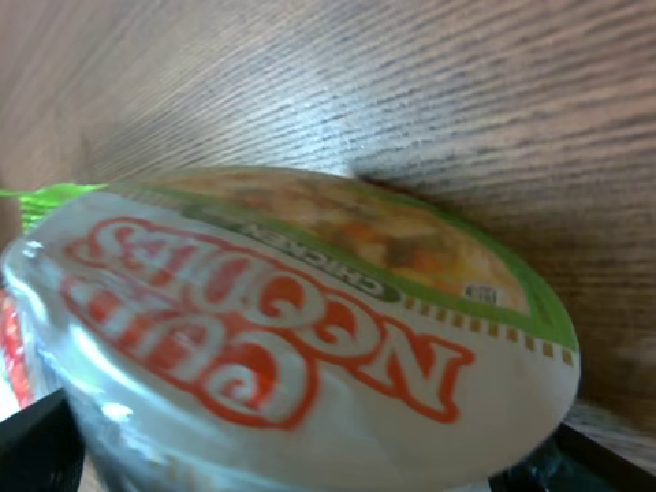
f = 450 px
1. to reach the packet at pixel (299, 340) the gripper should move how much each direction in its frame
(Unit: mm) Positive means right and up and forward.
[3, 28, -14]
